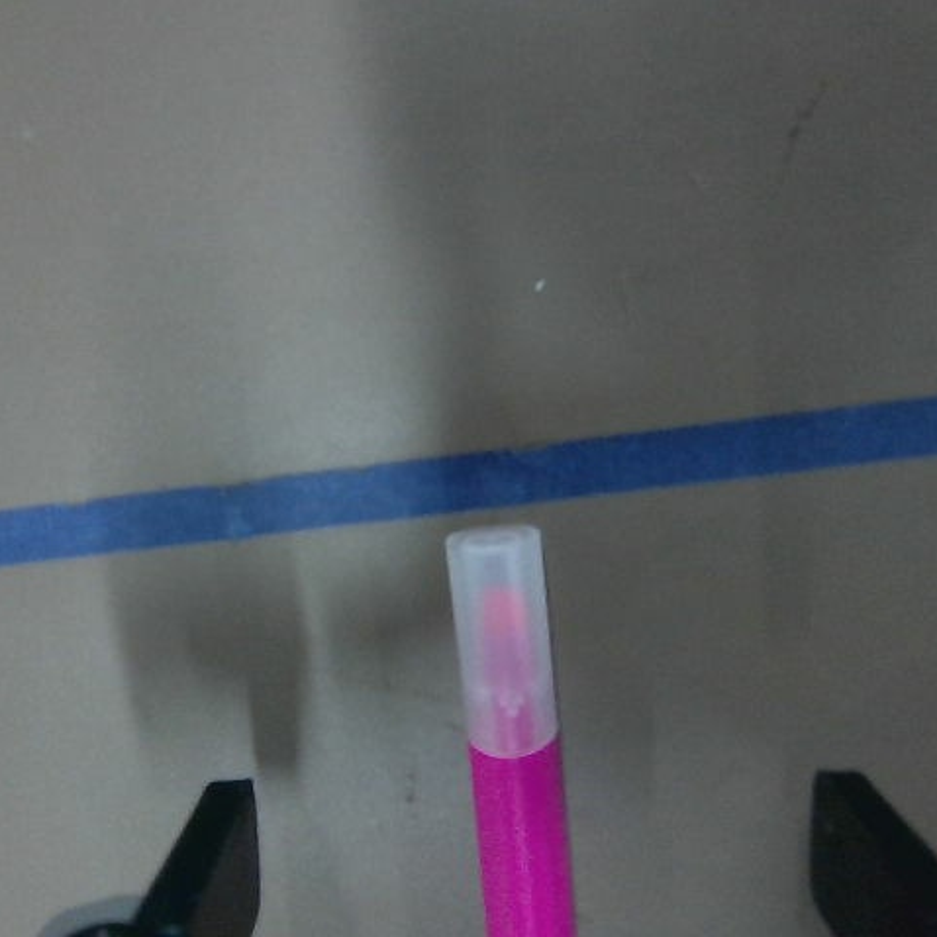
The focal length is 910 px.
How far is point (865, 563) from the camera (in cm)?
15.6
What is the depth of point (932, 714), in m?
0.160
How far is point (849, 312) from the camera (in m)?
0.149
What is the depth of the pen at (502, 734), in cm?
15.5
